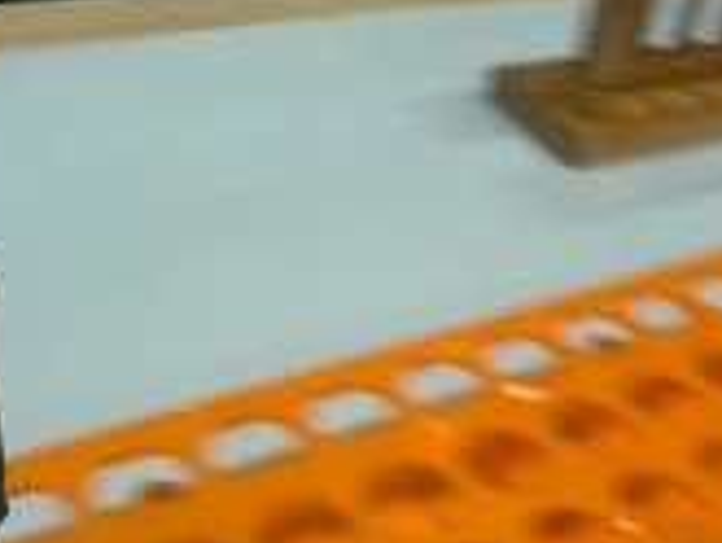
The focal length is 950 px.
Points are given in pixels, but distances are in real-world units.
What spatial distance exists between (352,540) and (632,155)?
278 millimetres

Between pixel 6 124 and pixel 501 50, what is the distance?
0.24m

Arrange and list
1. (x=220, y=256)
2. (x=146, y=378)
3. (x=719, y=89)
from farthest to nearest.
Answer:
1. (x=719, y=89)
2. (x=220, y=256)
3. (x=146, y=378)

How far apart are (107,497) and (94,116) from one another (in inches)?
9.25

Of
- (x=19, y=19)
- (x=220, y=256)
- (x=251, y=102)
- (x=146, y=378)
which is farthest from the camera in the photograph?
(x=19, y=19)

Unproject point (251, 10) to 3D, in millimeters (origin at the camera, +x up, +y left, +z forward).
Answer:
(145, 61, 531)

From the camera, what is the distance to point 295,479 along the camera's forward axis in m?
0.18

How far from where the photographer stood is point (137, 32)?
492mm

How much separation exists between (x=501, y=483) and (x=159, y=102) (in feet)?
0.85

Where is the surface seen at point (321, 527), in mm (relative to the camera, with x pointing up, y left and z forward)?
(-47, 7, 176)

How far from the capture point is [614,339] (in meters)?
0.23

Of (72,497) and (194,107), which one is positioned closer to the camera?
(72,497)

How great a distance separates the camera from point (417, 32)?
0.49m

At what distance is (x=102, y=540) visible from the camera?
16.4 cm

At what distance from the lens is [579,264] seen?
337 mm

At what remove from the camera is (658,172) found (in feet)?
1.31

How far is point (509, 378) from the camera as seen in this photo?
0.21m

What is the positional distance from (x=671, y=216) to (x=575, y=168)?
44 millimetres

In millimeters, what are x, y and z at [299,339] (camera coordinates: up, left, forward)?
(-20, 18, 288)

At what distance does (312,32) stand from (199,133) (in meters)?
0.12

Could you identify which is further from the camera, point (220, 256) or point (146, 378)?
point (220, 256)

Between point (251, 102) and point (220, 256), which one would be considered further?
point (251, 102)

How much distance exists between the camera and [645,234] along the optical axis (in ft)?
1.17
